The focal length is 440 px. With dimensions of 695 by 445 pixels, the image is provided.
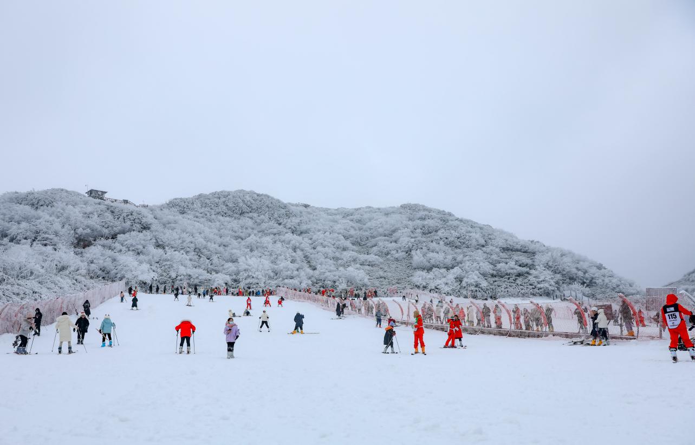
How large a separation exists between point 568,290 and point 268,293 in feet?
130

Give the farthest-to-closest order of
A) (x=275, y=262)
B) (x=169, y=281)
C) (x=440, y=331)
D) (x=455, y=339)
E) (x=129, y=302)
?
(x=275, y=262)
(x=169, y=281)
(x=129, y=302)
(x=440, y=331)
(x=455, y=339)

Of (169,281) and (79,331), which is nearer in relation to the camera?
(79,331)

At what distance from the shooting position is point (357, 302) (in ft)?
117

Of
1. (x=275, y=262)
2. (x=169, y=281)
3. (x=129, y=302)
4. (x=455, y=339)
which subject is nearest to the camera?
(x=455, y=339)

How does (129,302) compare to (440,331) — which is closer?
(440,331)

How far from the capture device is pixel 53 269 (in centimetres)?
4372

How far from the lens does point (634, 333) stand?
1730 cm

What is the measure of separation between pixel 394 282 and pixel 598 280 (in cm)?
2751

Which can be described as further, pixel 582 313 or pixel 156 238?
pixel 156 238

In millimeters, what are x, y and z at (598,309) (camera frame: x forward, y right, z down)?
(17062, 9642, 3356)

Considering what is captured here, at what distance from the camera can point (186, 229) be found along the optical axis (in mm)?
74312

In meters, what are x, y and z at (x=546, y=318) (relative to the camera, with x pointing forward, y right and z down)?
(20.89, 9.36, 4.52)

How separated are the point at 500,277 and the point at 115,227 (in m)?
56.3

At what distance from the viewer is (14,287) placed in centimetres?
3117

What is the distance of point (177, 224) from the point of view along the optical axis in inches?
2980

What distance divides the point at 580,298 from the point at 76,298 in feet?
129

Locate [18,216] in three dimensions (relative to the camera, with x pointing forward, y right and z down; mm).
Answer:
(60438, -44679, -773)

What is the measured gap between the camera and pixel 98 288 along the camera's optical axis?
32.3m

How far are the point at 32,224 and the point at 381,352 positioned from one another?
197 ft

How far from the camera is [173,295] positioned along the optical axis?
43.1 meters

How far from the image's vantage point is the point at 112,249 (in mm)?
60000

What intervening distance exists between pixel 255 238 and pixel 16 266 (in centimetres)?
4288
